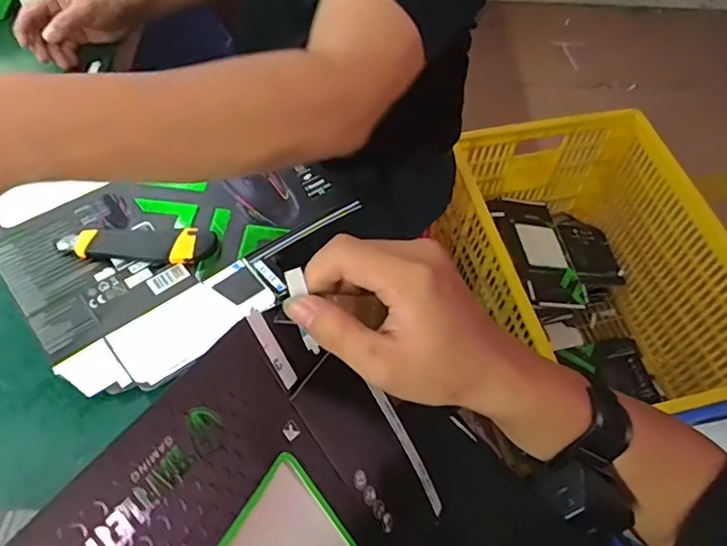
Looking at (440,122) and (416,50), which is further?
(440,122)

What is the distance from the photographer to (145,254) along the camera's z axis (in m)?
0.618

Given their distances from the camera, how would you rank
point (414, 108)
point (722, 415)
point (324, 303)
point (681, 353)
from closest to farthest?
point (324, 303) < point (414, 108) < point (722, 415) < point (681, 353)

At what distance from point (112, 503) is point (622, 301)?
1.544 m

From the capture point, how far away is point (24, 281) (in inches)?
23.25

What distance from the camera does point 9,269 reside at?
0.595 m

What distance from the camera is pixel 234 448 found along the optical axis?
26.4cm

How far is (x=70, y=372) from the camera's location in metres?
0.540

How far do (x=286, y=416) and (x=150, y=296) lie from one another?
1.151ft

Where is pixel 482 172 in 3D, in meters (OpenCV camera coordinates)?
(0.292, -0.246, 1.363)

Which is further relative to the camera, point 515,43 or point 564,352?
point 515,43

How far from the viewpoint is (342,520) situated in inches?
12.22

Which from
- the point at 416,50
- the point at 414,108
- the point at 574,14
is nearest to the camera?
the point at 416,50

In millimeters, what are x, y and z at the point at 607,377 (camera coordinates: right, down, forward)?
(605, 259, 1373)

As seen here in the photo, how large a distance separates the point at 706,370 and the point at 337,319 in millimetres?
1296

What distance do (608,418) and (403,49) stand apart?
0.335 metres

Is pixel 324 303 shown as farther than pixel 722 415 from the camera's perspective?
No

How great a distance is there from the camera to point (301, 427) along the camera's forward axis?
302 millimetres

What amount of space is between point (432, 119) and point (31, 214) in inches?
21.96

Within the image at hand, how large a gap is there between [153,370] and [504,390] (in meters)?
0.359

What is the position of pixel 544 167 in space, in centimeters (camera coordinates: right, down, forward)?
(46.7, -27.2, 143.5)

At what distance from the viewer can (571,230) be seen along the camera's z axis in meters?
1.502

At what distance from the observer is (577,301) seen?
1.355 meters
